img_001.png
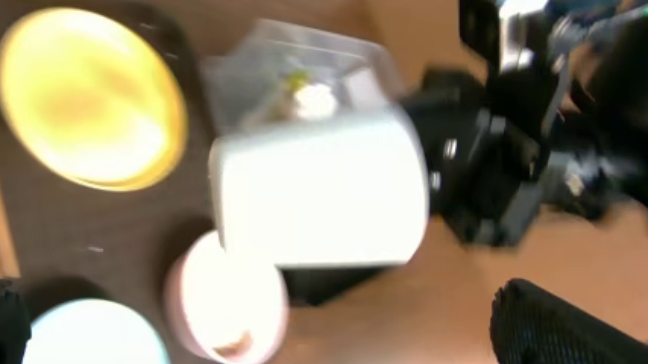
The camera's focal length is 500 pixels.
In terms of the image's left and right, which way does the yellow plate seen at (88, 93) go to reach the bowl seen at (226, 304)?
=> right
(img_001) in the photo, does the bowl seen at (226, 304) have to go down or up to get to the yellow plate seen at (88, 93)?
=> up
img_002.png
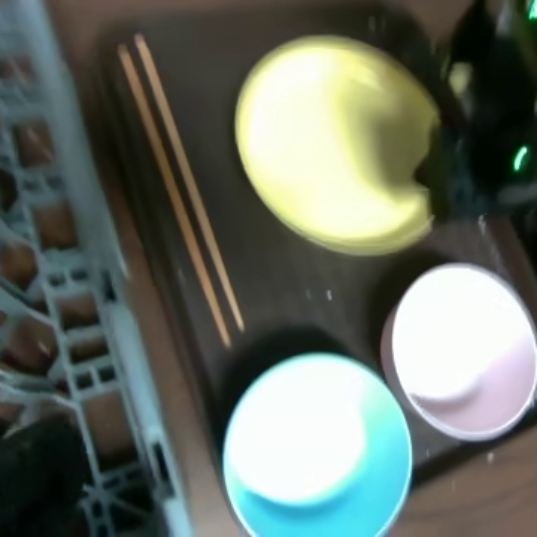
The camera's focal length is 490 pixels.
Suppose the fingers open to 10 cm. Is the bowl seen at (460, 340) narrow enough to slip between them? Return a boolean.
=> false
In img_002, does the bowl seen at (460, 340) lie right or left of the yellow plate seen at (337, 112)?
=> right
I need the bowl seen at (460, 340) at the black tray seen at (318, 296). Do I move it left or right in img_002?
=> left
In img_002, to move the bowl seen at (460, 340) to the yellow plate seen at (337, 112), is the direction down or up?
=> up
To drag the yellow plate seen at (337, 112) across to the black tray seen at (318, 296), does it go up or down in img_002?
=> down
